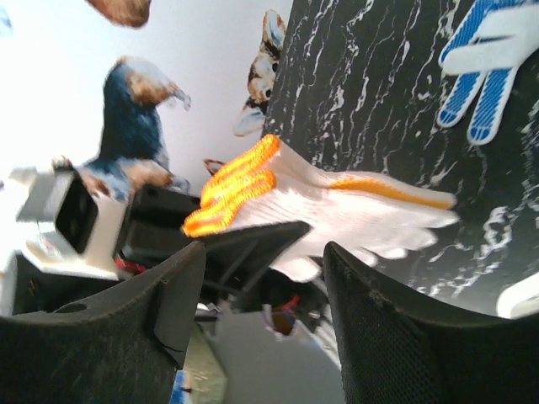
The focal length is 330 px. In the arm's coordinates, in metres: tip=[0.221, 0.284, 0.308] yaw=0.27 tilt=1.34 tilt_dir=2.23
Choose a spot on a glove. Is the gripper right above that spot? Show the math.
Glove: at (497, 35)
Going straight down, the gripper lands at: (537, 270)
Error right in the picture ≈ 0.015 m, ignoring height (the point only appears left of the landing spot because of the viewpoint)
Error up in the picture ≈ 0.230 m
Picture right, in the arm's axes = (cos(yaw), sin(yaw)) = (cos(0.27), sin(0.27)) = (0.964, 0.267)
Picture up, in the arm's axes = (-sin(yaw), cos(yaw)) = (-0.267, 0.964)
Move = error right × picture right + error up × picture up = 0.015 × (0.964, 0.267) + 0.230 × (-0.267, 0.964) = (-0.047, 0.226) m
Goal = tip + move = (0.221, 0.284) + (-0.047, 0.226) = (0.174, 0.510) m
Length of the move = √((-0.047)² + 0.226²) = 0.231 m
Lined up (within 0.02 m)? 0.231 ≥ 0.02, so no
